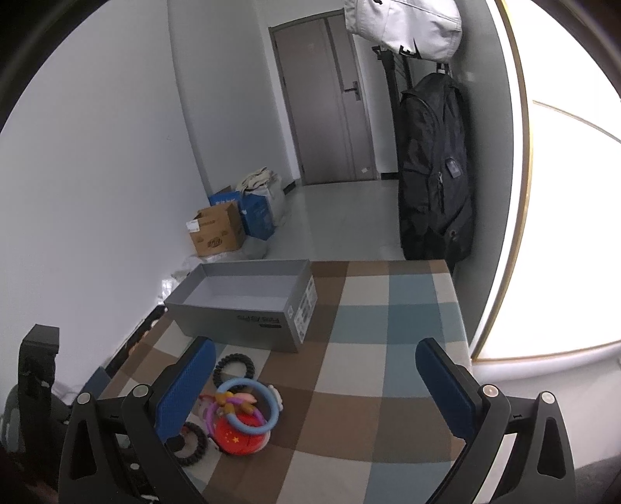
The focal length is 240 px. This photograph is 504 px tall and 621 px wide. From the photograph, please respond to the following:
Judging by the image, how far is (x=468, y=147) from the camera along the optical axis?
1.134ft

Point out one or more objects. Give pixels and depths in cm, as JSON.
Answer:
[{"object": "brown carton", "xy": [217, 232], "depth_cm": 113.1}, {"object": "box", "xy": [241, 310], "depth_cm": 22.8}, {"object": "black backpack", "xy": [434, 170], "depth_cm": 37.2}]

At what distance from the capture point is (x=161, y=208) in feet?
3.270

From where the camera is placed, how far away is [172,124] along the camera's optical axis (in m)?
0.954

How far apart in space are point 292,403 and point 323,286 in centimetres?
17.8

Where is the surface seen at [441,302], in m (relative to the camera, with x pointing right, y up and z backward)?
(0.151, -0.040, -0.261)

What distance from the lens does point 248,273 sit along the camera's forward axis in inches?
12.78

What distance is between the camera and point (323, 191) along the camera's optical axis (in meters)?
2.246

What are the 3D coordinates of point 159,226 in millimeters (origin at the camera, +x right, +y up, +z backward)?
(-789, 213, -999)

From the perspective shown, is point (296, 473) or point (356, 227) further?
point (356, 227)

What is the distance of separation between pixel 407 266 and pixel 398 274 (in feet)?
0.073

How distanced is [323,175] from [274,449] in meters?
2.586

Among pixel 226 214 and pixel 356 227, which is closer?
pixel 226 214

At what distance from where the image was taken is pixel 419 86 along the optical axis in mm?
354

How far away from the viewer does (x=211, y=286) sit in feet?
1.155

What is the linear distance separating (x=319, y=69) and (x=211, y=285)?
246.5cm

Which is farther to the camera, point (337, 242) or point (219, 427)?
point (337, 242)

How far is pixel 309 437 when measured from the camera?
6.42 inches
